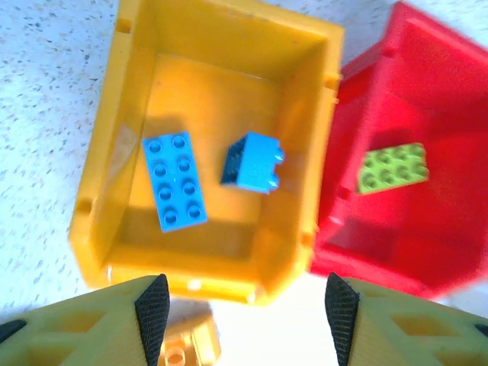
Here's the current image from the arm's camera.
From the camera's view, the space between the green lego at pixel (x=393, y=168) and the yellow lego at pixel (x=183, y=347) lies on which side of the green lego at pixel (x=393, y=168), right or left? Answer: Left.
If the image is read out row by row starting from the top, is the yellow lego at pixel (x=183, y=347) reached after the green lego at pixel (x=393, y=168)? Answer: Yes.
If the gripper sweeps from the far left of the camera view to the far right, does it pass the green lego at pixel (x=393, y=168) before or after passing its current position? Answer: After.
